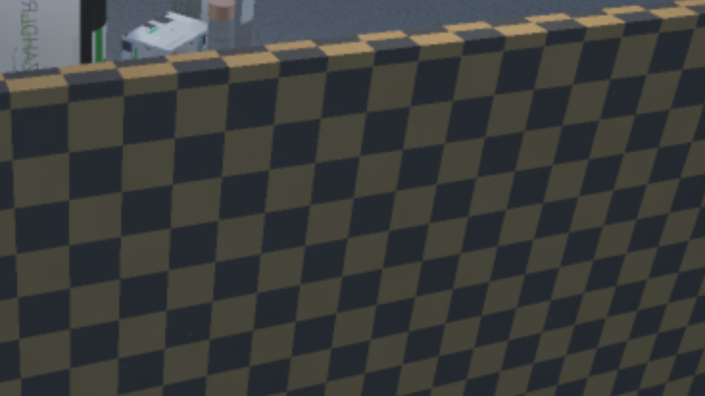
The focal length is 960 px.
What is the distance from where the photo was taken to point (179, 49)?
108.1 centimetres

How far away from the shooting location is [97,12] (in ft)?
3.67

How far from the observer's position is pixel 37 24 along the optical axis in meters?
0.65

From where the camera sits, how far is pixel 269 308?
21.66 inches

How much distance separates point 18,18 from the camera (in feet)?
2.09

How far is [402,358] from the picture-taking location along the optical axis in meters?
0.63

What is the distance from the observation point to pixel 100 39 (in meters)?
1.15

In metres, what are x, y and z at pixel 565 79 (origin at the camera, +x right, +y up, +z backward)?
(0.117, 0.067, -0.565)

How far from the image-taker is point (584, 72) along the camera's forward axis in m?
0.57

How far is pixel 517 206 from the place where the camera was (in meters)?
0.60
